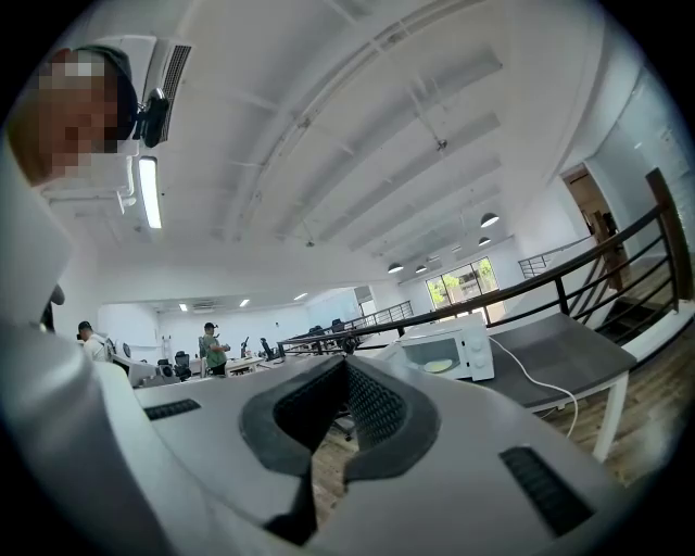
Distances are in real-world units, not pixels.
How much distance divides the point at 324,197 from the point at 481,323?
3.41m

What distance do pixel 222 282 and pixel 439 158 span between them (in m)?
5.61

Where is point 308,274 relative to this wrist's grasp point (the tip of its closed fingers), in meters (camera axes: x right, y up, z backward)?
(-1.112, 0.168, -4.667)

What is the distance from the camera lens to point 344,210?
4280mm

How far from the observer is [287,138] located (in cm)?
164.7

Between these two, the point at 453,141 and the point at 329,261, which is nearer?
the point at 453,141

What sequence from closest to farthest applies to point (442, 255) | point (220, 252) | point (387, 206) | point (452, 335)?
point (452, 335)
point (220, 252)
point (387, 206)
point (442, 255)

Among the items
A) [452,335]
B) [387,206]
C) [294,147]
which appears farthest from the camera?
[387,206]

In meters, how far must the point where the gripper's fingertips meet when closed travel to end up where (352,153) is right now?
3.29

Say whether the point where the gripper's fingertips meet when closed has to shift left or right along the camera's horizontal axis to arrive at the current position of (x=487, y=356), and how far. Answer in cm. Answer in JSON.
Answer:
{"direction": "right", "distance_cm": 60.9}

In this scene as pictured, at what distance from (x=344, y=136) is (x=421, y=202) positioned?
3.33 meters

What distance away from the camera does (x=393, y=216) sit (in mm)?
5123

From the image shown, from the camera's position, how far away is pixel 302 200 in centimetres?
339.4

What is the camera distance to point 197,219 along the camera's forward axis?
8.426 feet

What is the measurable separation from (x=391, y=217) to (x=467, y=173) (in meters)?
2.66

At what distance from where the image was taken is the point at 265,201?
3051mm

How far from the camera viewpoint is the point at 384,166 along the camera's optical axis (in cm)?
309.2

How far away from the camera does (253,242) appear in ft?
12.82

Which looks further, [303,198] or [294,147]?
[303,198]

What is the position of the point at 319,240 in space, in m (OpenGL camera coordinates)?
(-0.896, 1.245, -5.322)

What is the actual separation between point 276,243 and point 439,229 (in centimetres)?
623.1

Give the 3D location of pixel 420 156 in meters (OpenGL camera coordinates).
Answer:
(1.613, 2.650, -2.940)

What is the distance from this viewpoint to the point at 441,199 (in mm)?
4207

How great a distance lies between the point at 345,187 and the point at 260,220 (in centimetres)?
216.4

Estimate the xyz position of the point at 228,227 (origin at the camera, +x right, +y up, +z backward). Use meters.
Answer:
(-2.572, 1.103, -3.049)

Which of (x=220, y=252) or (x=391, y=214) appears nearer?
(x=220, y=252)

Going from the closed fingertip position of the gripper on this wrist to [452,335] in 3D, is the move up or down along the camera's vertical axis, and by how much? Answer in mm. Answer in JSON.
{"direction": "down", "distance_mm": 211}
